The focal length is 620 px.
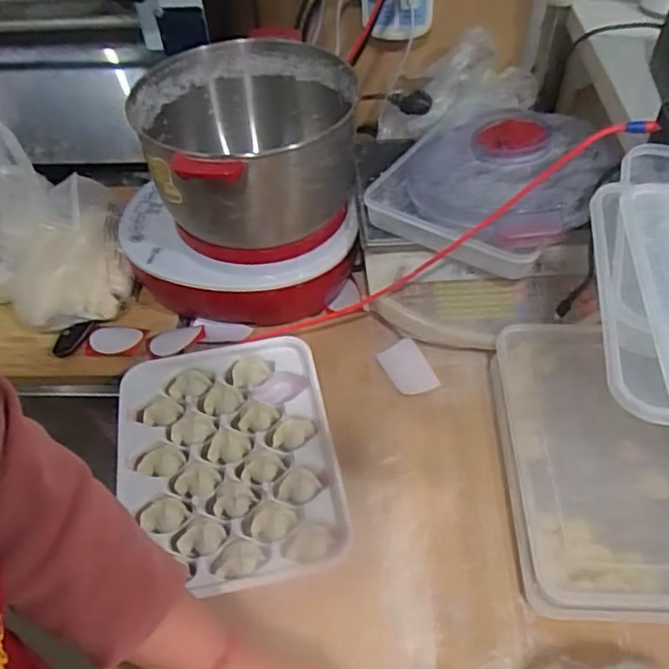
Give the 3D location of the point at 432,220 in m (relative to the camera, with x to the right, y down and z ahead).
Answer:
(0.111, -0.129, 0.701)

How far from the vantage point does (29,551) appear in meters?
0.395

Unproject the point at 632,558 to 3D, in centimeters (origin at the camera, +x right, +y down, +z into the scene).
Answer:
(25.4, 19.1, 52.8)

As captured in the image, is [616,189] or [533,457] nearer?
[616,189]

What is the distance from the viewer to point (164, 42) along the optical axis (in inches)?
32.58

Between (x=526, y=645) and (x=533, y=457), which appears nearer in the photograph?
(x=526, y=645)

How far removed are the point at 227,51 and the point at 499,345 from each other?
18.63 inches

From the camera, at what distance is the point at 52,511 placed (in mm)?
403

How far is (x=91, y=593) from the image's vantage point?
41.6cm

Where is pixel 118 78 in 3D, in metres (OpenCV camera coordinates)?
(-0.340, -0.403, 0.976)

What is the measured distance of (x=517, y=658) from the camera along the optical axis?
541 millimetres

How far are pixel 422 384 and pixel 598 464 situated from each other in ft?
0.708

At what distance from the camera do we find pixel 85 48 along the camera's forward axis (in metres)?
0.900

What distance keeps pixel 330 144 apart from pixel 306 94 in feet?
0.645

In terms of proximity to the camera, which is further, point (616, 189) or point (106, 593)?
point (616, 189)

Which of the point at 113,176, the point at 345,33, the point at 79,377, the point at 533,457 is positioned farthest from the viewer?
the point at 113,176

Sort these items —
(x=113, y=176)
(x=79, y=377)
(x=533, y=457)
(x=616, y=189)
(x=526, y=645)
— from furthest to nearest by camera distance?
(x=113, y=176) > (x=79, y=377) > (x=533, y=457) > (x=526, y=645) > (x=616, y=189)

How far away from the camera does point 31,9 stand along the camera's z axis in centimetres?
82.0

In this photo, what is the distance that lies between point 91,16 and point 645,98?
2.357 feet

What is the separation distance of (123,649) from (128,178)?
821 millimetres

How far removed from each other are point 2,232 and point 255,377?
15.40 inches

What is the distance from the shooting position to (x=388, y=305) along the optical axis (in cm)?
72.1

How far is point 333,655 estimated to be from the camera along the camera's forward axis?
1.796ft
